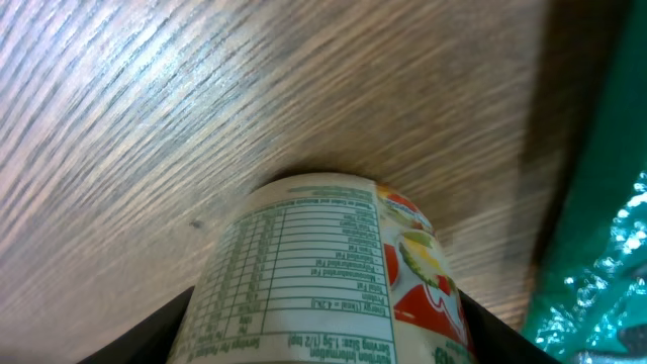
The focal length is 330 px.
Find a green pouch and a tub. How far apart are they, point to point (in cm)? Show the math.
Green pouch: pixel (596, 253), depth ~ 8.1 cm
Tub: pixel (324, 268), depth ~ 6.4 cm
Offset across the image ~ 6.8 cm
Depth offset = 8.1 - 6.4 = 1.7 cm
Total distance = sqrt(offset across the image**2 + depth offset**2) = sqrt(6.8**2 + 1.7**2) = 7.0 cm
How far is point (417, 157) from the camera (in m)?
0.083
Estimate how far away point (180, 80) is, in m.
0.079
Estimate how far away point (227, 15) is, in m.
0.069
